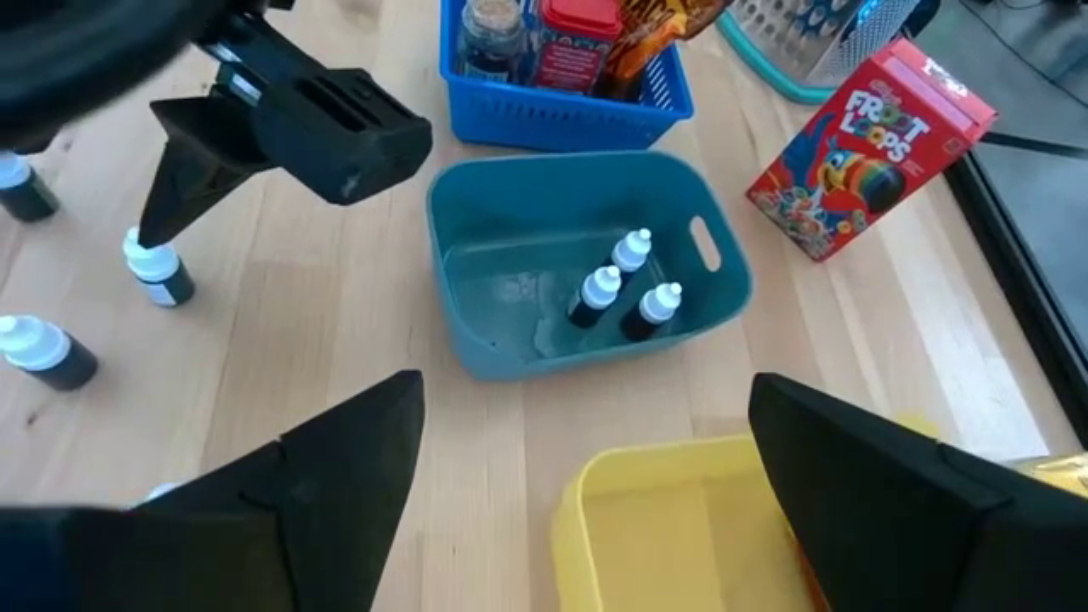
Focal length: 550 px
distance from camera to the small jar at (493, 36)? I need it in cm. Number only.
32

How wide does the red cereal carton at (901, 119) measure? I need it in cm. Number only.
7

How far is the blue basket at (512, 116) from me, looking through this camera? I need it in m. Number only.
0.32

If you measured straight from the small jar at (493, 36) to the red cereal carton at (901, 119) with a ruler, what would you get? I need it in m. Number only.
0.23

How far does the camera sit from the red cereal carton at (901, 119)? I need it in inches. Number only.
12

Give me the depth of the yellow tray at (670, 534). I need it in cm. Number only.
27

